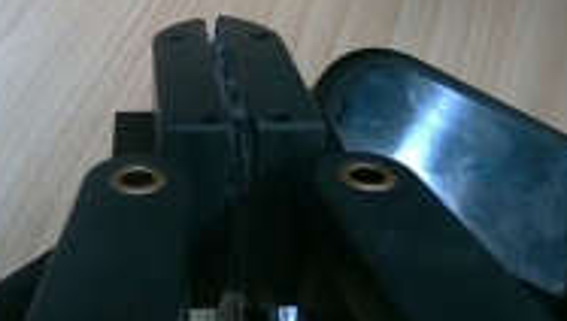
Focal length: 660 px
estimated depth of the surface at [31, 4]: 209 mm.
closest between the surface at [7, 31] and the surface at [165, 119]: The surface at [165, 119].
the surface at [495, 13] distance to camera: 283 mm.
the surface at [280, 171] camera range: 87 mm.
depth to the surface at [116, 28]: 218 mm.
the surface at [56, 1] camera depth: 213 mm.
